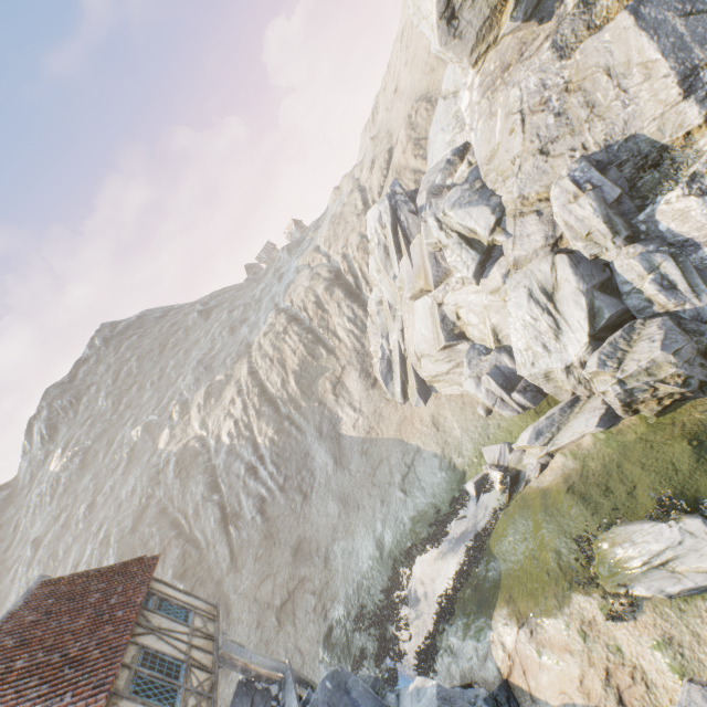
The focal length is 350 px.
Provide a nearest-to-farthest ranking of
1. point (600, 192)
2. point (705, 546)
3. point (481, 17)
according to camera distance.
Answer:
point (705, 546) → point (600, 192) → point (481, 17)

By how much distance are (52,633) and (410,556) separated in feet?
53.6

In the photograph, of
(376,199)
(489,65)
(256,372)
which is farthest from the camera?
(256,372)

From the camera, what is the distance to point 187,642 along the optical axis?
11117mm

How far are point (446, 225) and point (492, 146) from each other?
4.64 m

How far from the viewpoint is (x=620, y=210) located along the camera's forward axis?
1451 cm

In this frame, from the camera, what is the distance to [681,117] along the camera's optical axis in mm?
12656

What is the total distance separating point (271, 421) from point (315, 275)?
20.7 metres

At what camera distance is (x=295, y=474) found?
33094mm

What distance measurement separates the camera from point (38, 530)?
62.9 meters

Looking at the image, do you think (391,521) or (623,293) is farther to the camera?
(391,521)

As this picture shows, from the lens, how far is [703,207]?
12523 millimetres

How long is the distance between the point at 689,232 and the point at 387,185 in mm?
32594

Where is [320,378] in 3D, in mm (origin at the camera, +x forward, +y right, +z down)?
(37844, -3489, 2661)

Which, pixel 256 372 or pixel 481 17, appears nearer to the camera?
pixel 481 17

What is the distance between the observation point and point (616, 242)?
14.6m

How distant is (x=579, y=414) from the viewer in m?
16.1

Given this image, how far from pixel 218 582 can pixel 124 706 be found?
86.9ft

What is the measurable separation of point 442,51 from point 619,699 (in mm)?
27539

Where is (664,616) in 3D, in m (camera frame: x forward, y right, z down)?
(9.35, 8.23, 6.97)

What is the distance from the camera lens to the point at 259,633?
25359mm

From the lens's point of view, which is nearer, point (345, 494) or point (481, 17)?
point (481, 17)

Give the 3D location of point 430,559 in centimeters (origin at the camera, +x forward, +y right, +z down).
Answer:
(1955, 425, 1139)
